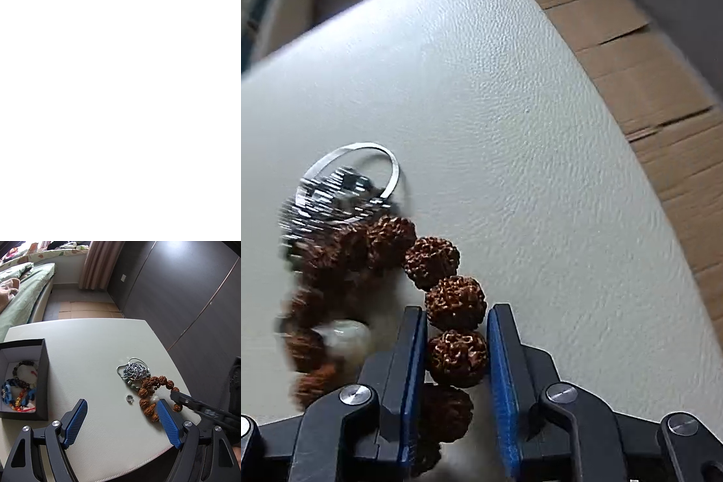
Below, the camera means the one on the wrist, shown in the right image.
distance from camera to pixel x=342, y=285 (m)?

Approximately 0.147 m.

Pixel x=342, y=285 is how far from pixel x=717, y=317 (m)?

It comes to 0.523 m.

Work out how far pixel x=319, y=40 is from the camera's viewpoint. Measure in m.

Somewhere near 0.257 m.

